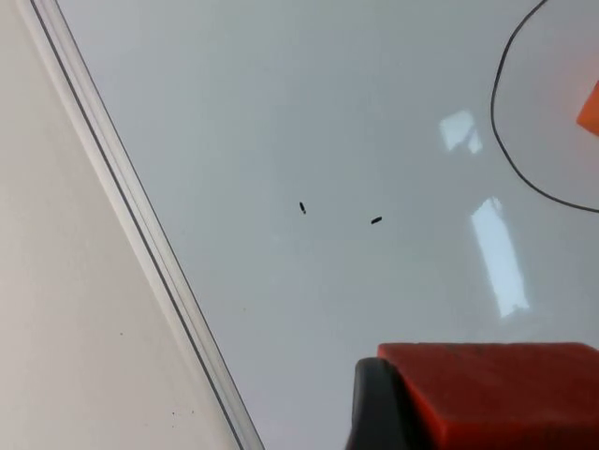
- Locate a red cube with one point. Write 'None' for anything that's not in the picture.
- (x=505, y=394)
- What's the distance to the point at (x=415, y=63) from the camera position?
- About 11.5 inches
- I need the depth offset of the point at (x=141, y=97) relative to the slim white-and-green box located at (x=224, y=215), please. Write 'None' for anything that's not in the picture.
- None
